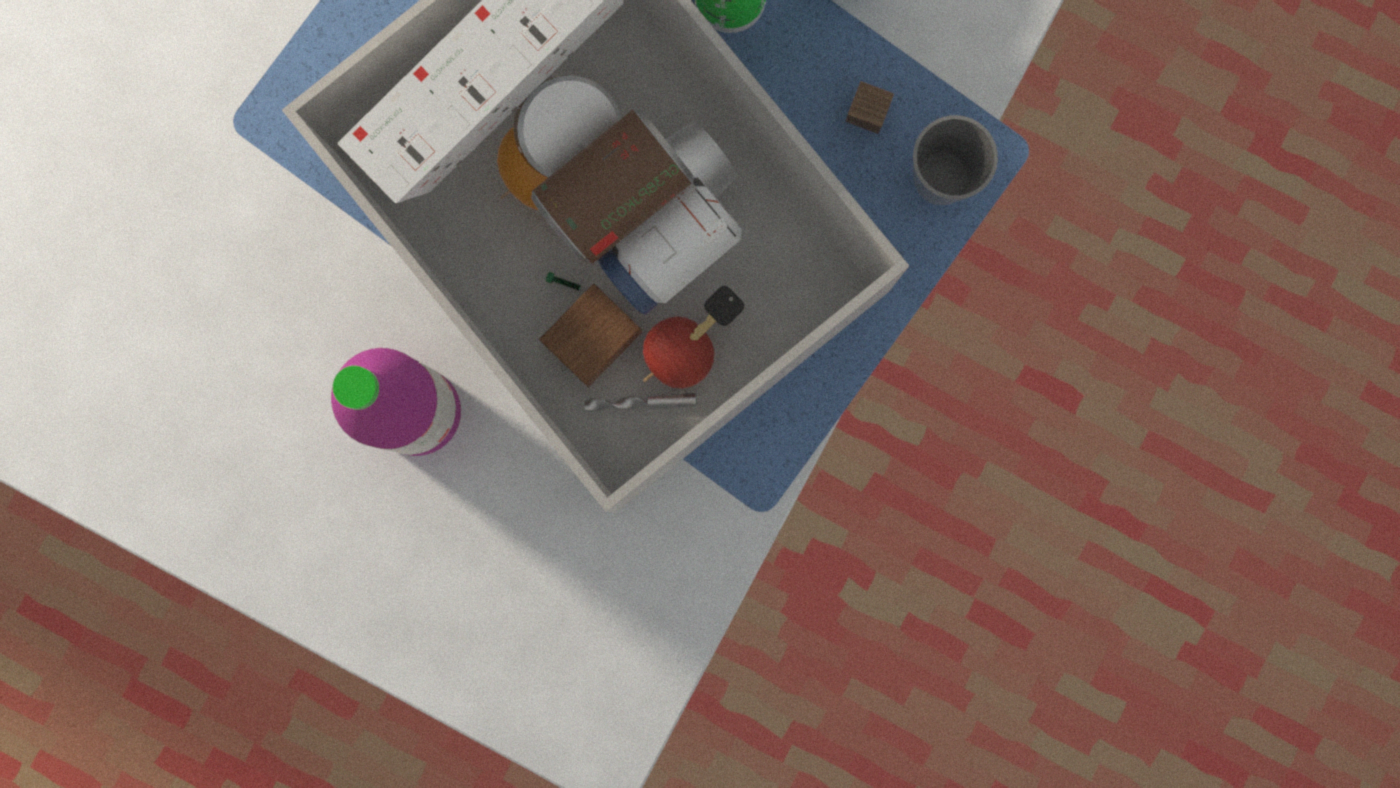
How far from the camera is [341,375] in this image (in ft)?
4.50

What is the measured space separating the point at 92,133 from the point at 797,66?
2.003ft

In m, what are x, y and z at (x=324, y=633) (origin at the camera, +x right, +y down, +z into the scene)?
(-0.318, 0.203, 1.658)

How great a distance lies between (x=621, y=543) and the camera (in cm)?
166.3

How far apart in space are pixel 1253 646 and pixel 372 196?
4.650 ft

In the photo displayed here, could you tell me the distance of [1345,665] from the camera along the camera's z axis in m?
2.55

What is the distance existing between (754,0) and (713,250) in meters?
0.22

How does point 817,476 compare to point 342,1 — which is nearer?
point 342,1

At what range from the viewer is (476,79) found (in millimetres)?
1406

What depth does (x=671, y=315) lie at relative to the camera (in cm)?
167.2

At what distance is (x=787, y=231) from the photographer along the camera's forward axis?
66.02 inches

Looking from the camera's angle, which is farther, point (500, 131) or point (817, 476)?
point (817, 476)

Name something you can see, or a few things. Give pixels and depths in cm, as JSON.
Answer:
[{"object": "bottle", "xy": [395, 403], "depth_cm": 144.2}, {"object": "can", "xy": [561, 121], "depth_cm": 156.4}]

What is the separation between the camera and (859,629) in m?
2.55

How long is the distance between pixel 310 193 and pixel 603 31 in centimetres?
28.8

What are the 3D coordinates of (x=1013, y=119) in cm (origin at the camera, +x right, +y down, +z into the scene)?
(41.6, -36.4, 259.6)

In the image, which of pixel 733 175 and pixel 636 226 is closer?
pixel 636 226

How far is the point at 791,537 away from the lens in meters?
2.56
